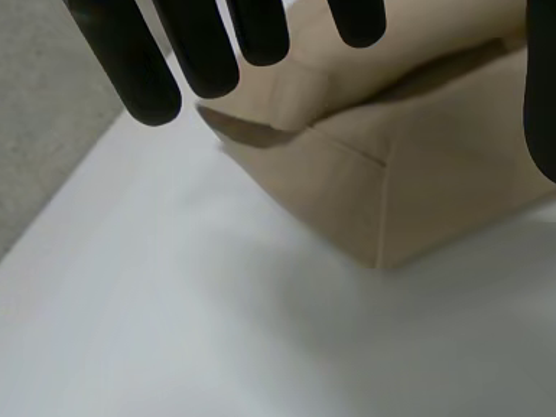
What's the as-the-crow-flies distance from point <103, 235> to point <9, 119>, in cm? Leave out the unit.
21.4
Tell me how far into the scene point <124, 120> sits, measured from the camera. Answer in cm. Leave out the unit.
51.9
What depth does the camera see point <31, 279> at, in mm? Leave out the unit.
410
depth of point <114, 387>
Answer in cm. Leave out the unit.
23.8
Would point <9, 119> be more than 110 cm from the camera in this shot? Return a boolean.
False
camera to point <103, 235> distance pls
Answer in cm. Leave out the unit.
35.7
